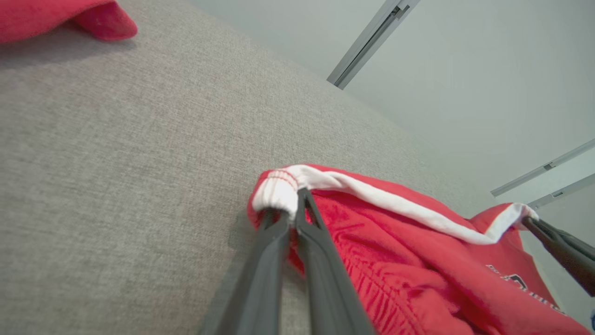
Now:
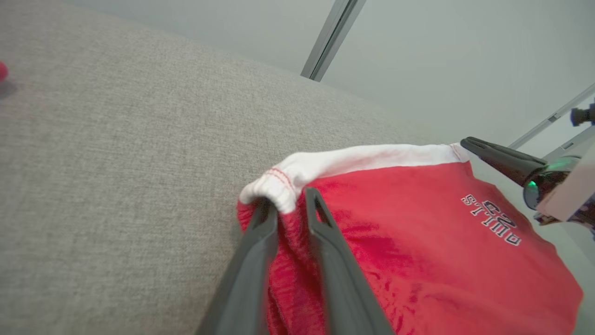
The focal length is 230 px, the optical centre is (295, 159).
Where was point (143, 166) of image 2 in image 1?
[226, 122]
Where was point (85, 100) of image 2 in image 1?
[184, 66]
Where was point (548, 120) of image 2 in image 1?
[543, 167]
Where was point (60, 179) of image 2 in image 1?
[175, 117]
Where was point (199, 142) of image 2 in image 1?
[262, 115]
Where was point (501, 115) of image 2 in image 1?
[501, 154]
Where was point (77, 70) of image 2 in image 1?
[174, 42]
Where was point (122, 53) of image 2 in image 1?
[203, 35]
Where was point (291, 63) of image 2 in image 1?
[317, 70]
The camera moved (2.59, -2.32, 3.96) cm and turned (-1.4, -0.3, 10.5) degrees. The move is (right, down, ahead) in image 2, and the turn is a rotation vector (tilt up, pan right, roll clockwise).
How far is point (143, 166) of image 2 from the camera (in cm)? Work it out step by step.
Same point in image 1: (226, 122)
Lens distortion: small
Corrected for the turn = (226, 122) rotated by (1.4, 0.3, -10.5) degrees = (221, 129)
Disparity in x = 221 - 143 = 78 px
Pixels from centre = 221 - 295 = -74 px
Depth = (focal length * move right - pixels from centre * move ahead) / disparity = (230 * 2.59 - (-74) * 3.96) / 78 = (595.7 - (-293.04)) / 78 = 888.74 / 78 = 11.4 cm
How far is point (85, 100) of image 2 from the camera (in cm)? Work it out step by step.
Same point in image 1: (184, 66)
Lens distortion: too large to triangulate
Depth by eye: about 12.4 cm
